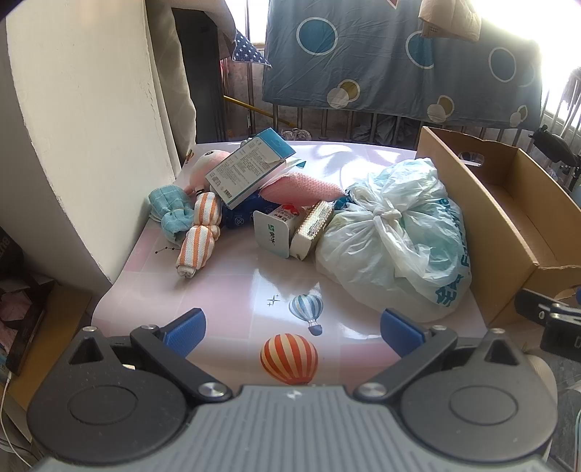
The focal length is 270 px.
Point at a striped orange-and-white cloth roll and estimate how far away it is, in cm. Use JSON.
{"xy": [198, 244], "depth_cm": 35.3}
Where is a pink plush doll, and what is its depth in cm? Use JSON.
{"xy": [210, 159], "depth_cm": 44.9}
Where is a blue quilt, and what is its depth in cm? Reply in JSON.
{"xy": [341, 55], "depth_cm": 114.5}
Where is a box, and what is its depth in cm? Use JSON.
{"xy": [521, 222], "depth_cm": 42.7}
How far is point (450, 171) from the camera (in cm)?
36.8
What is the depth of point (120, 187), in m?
0.373
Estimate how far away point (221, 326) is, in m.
0.301
